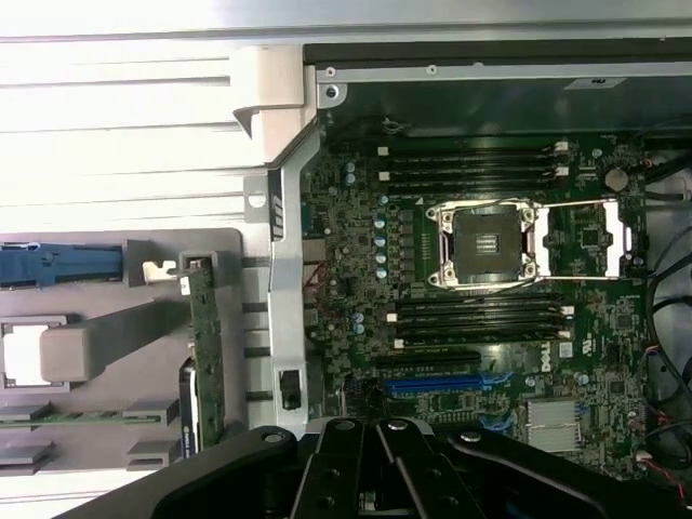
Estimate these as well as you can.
Q: Where along the depth axis is the gpu located at <204, 356>, counting from the camera (millimetres)?
A: 307 mm
Q: Which one is closer up, the point at <452, 76> or the point at <369, 258>?
A: the point at <452, 76>
Q: Using depth, how far is the point at <640, 495> from the gpu located at <204, 356> (millimetres)?
A: 278 mm
Q: hey which is further back, the point at <170, 247> or the point at <640, 495>
A: the point at <170, 247>
Q: What's the z-distance of the point at <480, 25> from the camera (millimetres)?
A: 368 mm
Q: Taking 700 mm as the threshold, is the point at <555, 276> beyond it from the camera? Return a boolean.
A: false
